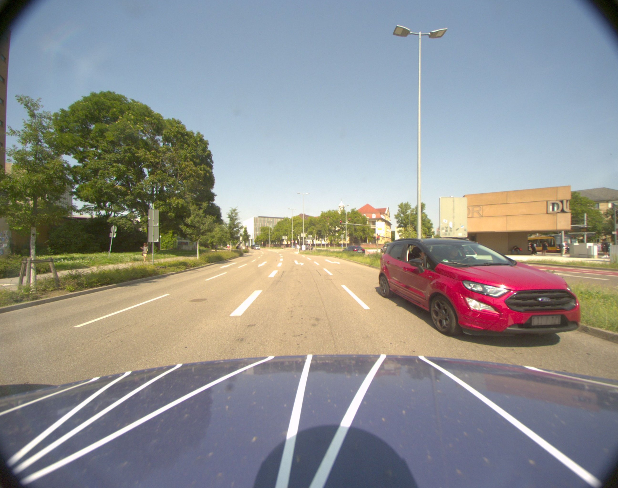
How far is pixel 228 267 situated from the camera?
17447mm

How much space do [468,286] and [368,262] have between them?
38.0ft

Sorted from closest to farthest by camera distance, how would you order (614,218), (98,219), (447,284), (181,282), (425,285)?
(447,284), (425,285), (181,282), (98,219), (614,218)

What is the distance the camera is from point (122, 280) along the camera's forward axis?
31.1ft

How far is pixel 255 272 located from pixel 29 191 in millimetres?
9402

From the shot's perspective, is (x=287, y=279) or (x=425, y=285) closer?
(x=425, y=285)

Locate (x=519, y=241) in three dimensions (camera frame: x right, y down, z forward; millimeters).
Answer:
(26833, -600, 27809)

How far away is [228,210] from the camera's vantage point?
29.8 meters

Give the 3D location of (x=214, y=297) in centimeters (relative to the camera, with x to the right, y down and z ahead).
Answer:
(-323, 172, 734)

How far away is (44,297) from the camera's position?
6.98 metres

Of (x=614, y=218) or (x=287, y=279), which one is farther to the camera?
(x=614, y=218)

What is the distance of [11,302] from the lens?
5979 mm

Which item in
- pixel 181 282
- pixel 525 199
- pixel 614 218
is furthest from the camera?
pixel 614 218

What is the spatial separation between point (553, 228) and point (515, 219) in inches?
133

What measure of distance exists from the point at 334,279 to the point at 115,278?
9.65 m

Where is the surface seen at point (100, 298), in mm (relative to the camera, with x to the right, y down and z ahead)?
(-7317, 1800, 7558)

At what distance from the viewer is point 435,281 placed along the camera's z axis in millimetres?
3740

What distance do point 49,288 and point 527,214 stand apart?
37859 millimetres

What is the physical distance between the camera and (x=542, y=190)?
2391 centimetres

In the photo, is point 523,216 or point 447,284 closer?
point 447,284

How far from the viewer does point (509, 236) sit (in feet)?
92.7

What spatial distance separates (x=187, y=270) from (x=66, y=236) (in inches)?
859

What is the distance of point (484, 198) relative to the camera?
1031 inches
